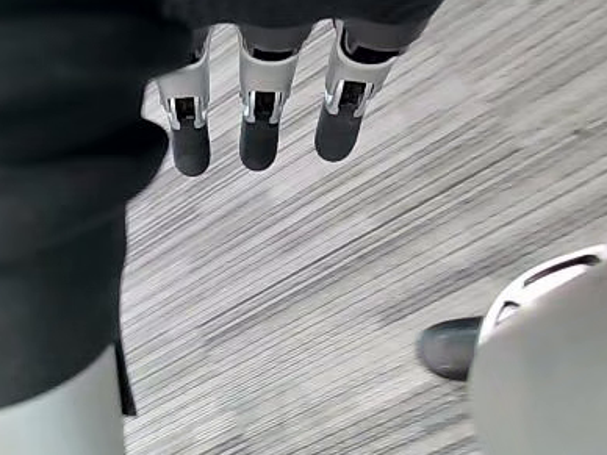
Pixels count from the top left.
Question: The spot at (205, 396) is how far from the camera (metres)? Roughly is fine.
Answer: 0.67

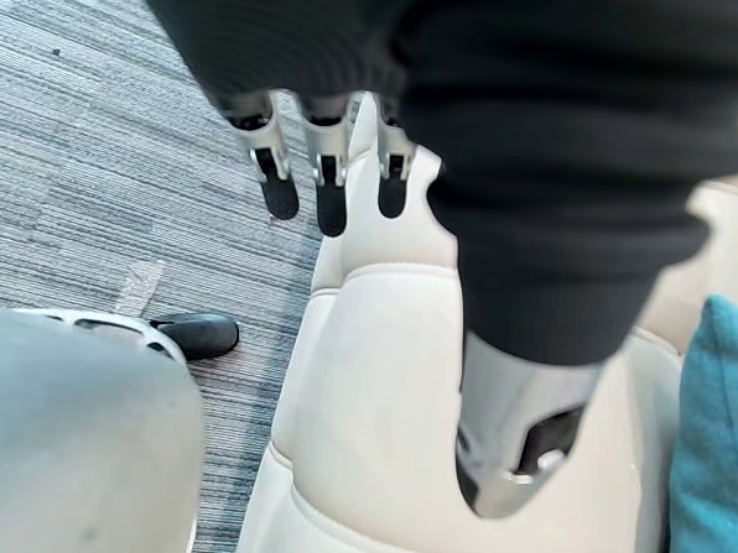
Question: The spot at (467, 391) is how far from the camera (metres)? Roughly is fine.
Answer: 0.08

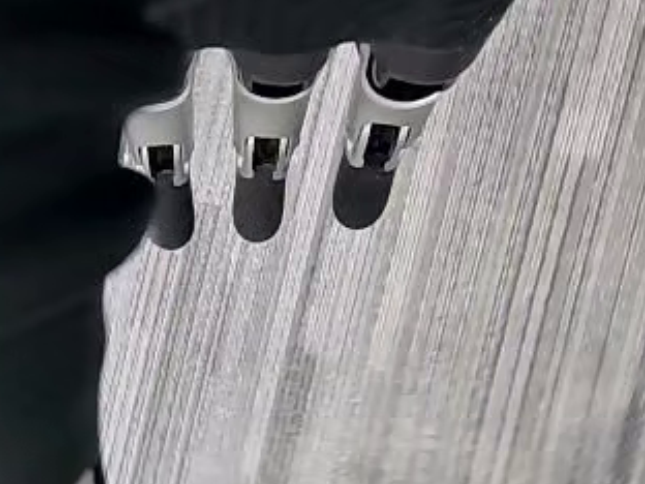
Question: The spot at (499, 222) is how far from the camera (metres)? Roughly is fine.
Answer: 0.58

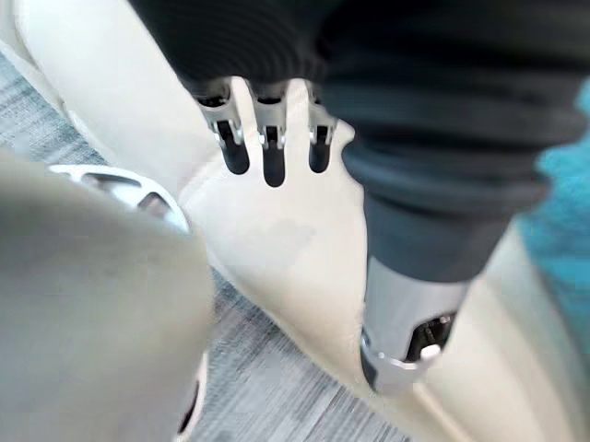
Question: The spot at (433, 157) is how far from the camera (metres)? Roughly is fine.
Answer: 0.05

